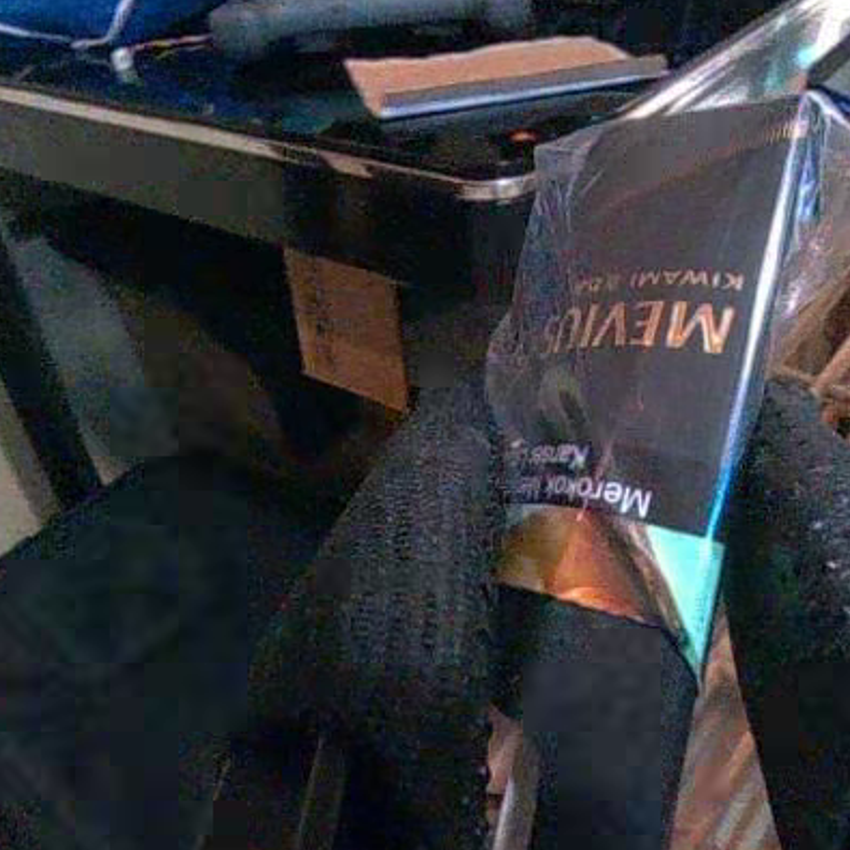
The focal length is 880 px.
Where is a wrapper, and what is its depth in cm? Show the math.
Pixel: (683, 233)
Endpoints: (543, 593), (744, 108)
Span in the image = sqrt((744 - 543)**2 + (593 - 108)**2) = 525 px
Actual span ~ 5.3 cm
Distance = focal length * actual span / span in the image = 880 * 5.3 / 525 = 8.9 cm
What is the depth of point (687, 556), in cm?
7.5
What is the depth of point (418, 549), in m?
0.066
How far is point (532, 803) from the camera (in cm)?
7.2
